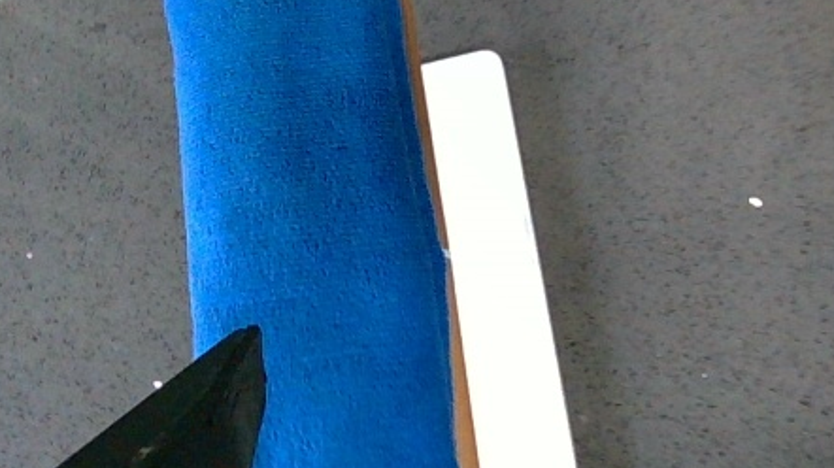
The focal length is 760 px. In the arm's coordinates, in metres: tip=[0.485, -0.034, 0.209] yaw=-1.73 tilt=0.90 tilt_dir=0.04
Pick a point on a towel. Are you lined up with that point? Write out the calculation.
Towel: at (295, 246)
Where the gripper would land, going straight down: (634, 446)
Offset right in the picture ≈ -0.099 m
Offset up in the picture ≈ 0.054 m
Picture right, in the arm's axes = (cos(yaw), sin(yaw)) = (cos(-1.73), sin(-1.73)) = (-0.159, -0.987)
Picture up, in the arm's axes = (-sin(yaw), cos(yaw)) = (0.987, -0.159)
Move = offset right × picture right + offset up × picture up = -0.099 × (-0.159, -0.987) + 0.054 × (0.987, -0.159) = (0.069, 0.089) m
Target = tip + move = (0.485, -0.034) + (0.069, 0.089) = (0.554, 0.055) m
Length of the move = √(0.069² + 0.089²) = 0.113 m
Lined up (within 0.02 m)? 0.113 ≥ 0.02, so no
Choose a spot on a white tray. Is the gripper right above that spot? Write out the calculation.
White tray: at (504, 285)
Where the gripper would land, going straight down: (634, 446)
Offset right in the picture ≈ -0.062 m
Offset up in the picture ≈ 0.078 m
Picture right, in the arm's axes = (cos(yaw), sin(yaw)) = (cos(-1.73), sin(-1.73)) = (-0.159, -0.987)
Picture up, in the arm's axes = (-sin(yaw), cos(yaw)) = (0.987, -0.159)
Move = offset right × picture right + offset up × picture up = -0.062 × (-0.159, -0.987) + 0.078 × (0.987, -0.159) = (0.087, 0.049) m
Target = tip + move = (0.485, -0.034) + (0.087, 0.049) = (0.572, 0.015) m
Length of the move = √(0.087² + 0.049²) = 0.100 m
Lined up (within 0.02 m)? 0.100 ≥ 0.02, so no
